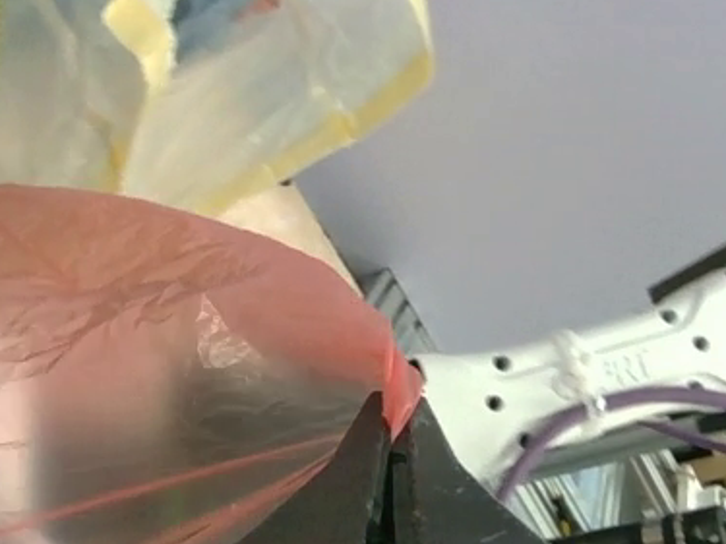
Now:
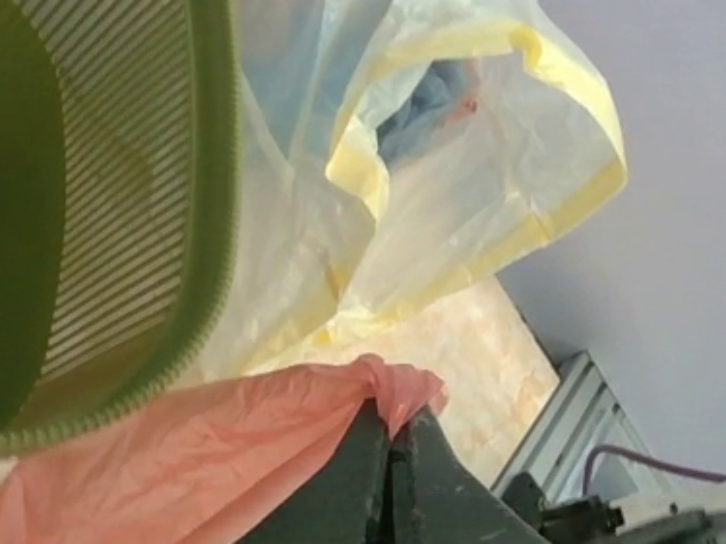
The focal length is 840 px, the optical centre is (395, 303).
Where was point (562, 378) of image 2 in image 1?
[365, 293]
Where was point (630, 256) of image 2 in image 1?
[432, 172]
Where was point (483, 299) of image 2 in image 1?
[285, 209]
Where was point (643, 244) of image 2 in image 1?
[445, 160]
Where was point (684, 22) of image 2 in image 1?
out of view
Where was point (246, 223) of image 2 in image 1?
[19, 95]
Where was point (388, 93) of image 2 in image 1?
out of view
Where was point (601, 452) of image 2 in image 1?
hidden
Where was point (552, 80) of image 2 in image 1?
out of view
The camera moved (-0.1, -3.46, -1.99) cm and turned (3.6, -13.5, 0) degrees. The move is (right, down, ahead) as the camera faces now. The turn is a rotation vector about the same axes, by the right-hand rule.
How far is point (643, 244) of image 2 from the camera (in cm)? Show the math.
In image 1: (445, 160)
Lens distortion: small
Without the rotation = (445, 160) rotated by (-3.6, 13.5, 0) degrees = (649, 209)
Parallax in y = 209 - 244 = -35 px
Pixels from centre = 209 - 303 = -94 px
Depth = (focal length * move down - pixels from centre * move ahead) / parallax = (840 * (-3.46) - (-94) * (-1.99)) / (-35) = (-2906.4 - 187.06) / (-35) = -3093.46 / (-35) = 88.4 cm
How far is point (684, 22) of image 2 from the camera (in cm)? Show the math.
In image 1: out of view, so can't triangulate
Estimated depth ~ 75.6 cm
